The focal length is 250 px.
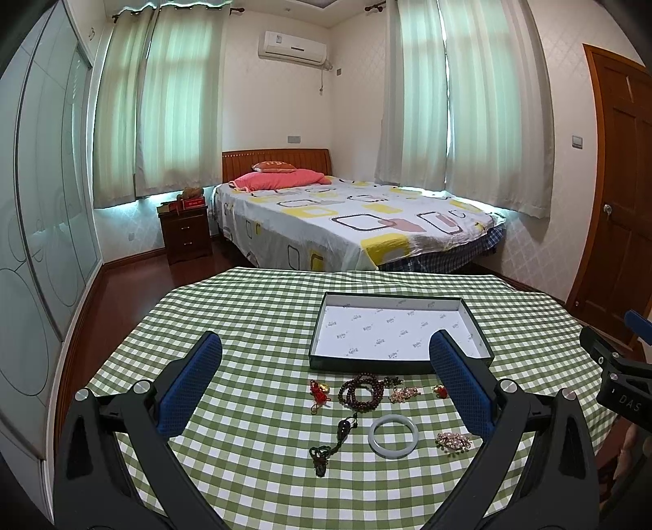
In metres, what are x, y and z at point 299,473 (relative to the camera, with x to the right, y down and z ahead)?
(-0.032, 0.255, 0.225)

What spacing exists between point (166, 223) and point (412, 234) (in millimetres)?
1945

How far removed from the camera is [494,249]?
161.8 cm

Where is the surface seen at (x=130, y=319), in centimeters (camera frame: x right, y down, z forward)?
(-126.9, 36.0, 123.5)

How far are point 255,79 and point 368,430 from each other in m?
3.054

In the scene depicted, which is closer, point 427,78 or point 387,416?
point 387,416

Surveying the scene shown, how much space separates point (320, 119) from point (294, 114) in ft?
1.248

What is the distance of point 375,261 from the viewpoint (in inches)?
31.86

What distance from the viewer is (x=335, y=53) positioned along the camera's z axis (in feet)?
7.814

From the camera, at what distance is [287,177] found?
2.264m

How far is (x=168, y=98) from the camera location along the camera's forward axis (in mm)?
1646

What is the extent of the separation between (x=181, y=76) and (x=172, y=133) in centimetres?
60.6

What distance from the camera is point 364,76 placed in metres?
2.196

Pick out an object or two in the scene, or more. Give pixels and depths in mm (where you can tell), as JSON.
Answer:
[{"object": "brown bead strand", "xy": [361, 390]}, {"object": "pink-gold brooch", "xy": [453, 441], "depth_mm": 248}, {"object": "dark nightstand", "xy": [185, 232], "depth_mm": 1965}, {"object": "bed", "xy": [346, 220], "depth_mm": 1033}, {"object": "red knot charm", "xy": [318, 394], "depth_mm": 339}, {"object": "pale jade bangle", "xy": [393, 436]}]

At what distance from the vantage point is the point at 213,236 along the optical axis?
2.424 metres

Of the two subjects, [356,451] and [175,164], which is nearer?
[356,451]

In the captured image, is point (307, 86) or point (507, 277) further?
point (307, 86)

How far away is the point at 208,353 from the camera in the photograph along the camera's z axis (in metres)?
0.096
